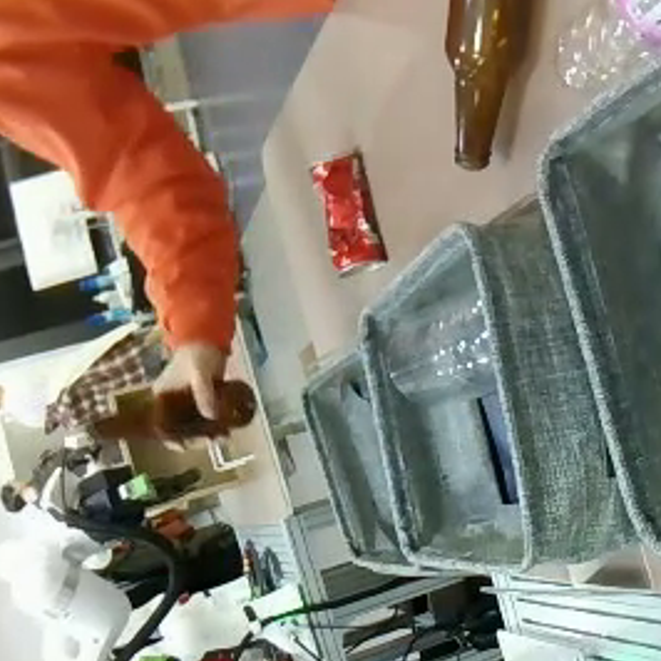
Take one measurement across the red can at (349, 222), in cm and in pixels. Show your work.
True size ≈ 11.8 cm
Edges: (333, 160), (362, 268)
Size in pixels = √((362 − 333)² + (268 − 160)²) = 112 px
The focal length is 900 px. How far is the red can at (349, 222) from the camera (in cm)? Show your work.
Distance from the camera = focal length × true size ÷ size in pixels = 900 × 11.8 ÷ 112 = 94.8 cm
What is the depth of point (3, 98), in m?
0.79
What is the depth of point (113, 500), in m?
1.15
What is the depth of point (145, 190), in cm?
90.9
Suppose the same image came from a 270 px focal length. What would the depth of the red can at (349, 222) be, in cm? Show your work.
Distance from the camera = focal length × true size ÷ size in pixels = 270 × 11.8 ÷ 112 = 28.4 cm
